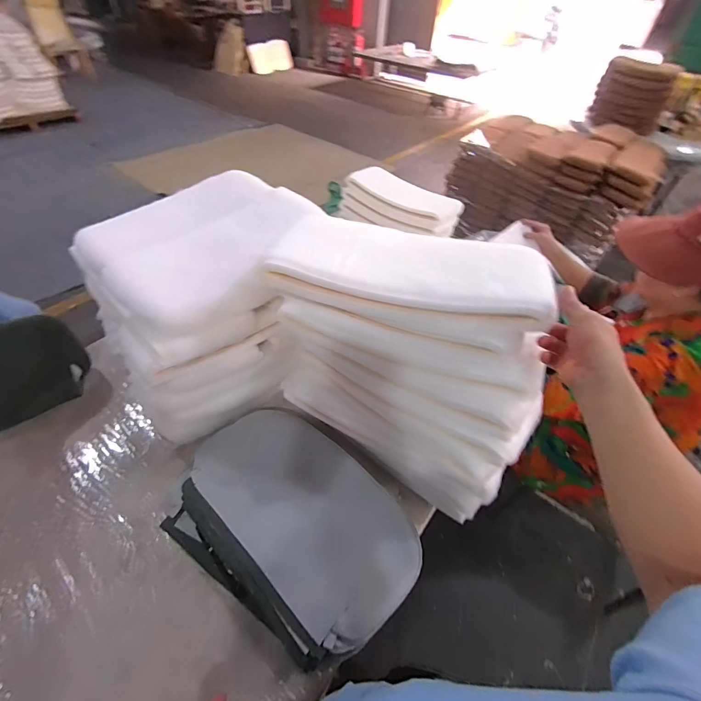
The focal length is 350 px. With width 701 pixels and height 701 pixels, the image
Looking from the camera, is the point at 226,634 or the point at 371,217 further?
the point at 371,217

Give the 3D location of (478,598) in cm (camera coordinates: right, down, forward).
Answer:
(45.4, 88.1, 125.6)

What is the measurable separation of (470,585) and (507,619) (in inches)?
5.94

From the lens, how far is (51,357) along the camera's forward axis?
856 millimetres

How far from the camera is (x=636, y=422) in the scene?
38.5 centimetres

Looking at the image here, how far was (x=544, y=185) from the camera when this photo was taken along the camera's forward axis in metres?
2.10

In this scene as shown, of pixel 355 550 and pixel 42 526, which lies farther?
pixel 42 526

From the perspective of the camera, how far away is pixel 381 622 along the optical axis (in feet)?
1.89

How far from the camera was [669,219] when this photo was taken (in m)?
0.78

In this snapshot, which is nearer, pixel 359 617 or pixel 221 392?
pixel 359 617

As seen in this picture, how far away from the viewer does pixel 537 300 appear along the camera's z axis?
0.51 metres

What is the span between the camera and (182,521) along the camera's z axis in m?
0.72

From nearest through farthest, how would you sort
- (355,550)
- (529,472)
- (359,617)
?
(359,617) → (355,550) → (529,472)

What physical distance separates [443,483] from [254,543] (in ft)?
1.18

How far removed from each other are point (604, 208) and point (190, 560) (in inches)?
95.71

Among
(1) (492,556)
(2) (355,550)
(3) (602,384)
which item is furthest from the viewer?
(1) (492,556)

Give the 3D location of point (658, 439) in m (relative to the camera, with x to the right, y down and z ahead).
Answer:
(0.326, 0.095, 0.375)

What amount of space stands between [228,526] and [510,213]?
2415 mm

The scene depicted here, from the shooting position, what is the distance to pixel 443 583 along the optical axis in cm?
126.8

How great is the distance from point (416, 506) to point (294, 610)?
12.50 inches

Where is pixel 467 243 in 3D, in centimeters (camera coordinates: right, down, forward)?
(20.5, -18.8, 62.0)

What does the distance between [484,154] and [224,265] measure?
2117 millimetres

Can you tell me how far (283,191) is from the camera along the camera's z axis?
2.816ft
